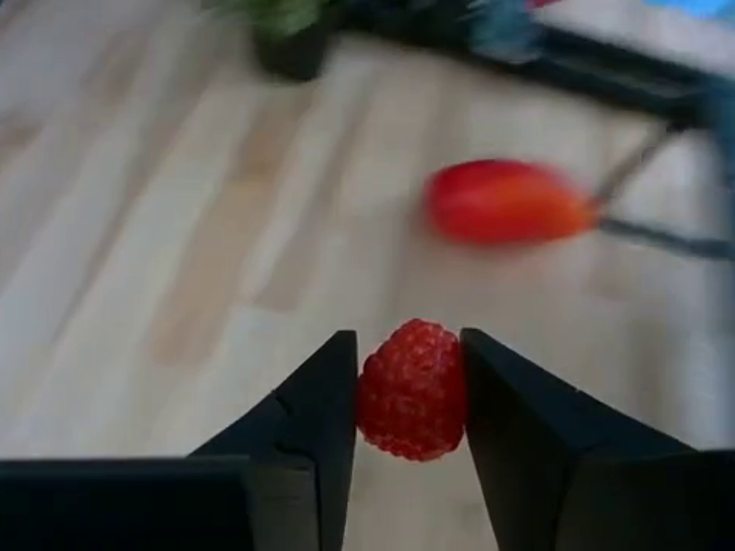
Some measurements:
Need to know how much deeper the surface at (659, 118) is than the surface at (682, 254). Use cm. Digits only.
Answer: 6.5
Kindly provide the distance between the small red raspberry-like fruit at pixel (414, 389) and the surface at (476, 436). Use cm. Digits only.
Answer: 1.4
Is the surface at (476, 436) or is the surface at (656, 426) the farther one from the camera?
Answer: surface at (656, 426)
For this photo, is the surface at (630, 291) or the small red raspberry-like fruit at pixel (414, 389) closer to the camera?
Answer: small red raspberry-like fruit at pixel (414, 389)
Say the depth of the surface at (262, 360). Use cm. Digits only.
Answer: 30.2
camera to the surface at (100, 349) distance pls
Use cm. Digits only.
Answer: 29.0
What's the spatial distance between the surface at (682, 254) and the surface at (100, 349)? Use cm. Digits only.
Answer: 41.6
